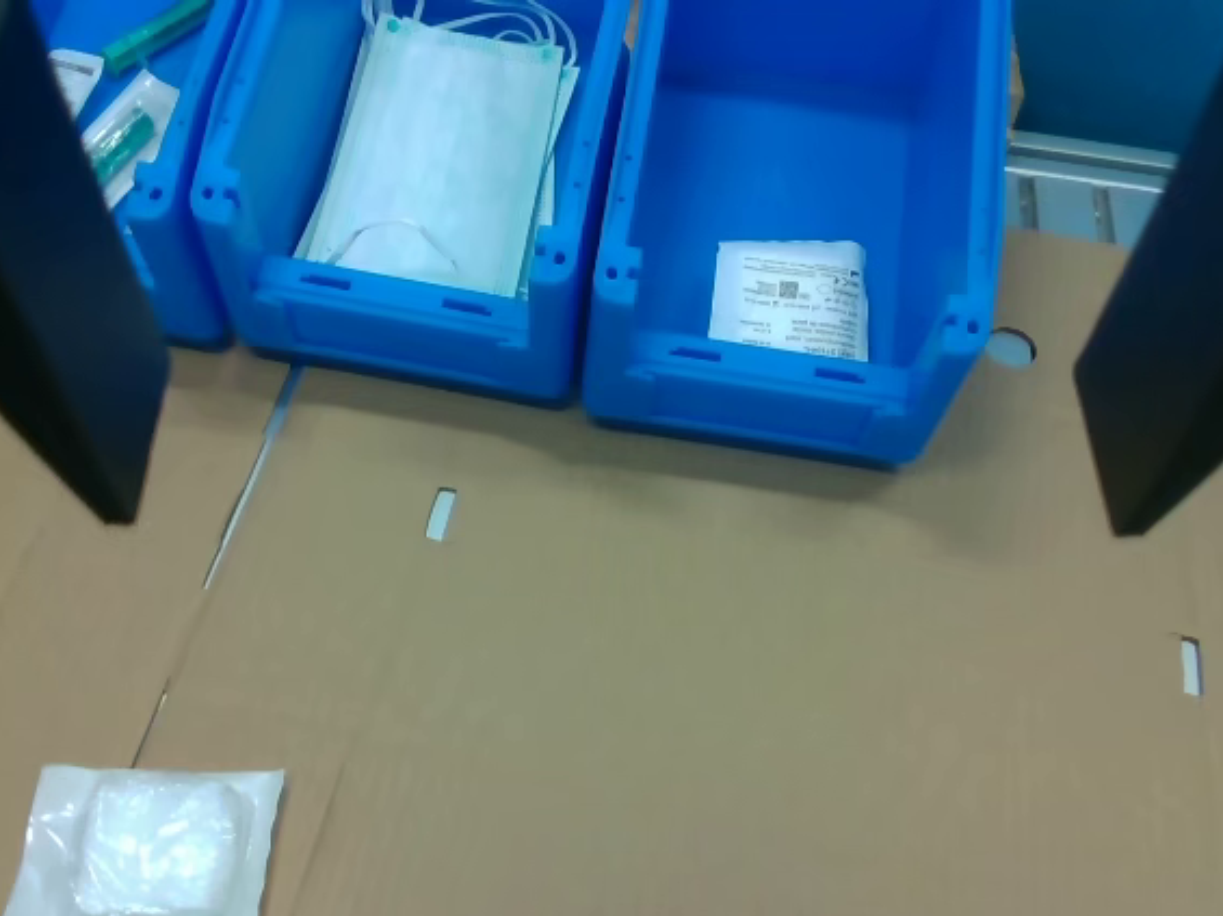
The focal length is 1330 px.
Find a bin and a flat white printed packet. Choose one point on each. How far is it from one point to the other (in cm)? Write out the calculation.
Bin: at (743, 399), depth ≈ 55.8 cm
Flat white printed packet: at (793, 297), depth ≈ 60.2 cm
Difference across the image ≈ 5.7 cm
Depth difference = 60.2 − 55.8 = 4.4 cm
Total distance = √(difference across the image² + depth difference²) = √(5.7² + 4.4²) = 7.2 cm
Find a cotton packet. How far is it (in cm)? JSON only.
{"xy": [141, 865], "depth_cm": 44.5}
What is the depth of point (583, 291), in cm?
54.1
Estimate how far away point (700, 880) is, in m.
0.483
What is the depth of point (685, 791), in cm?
50.2
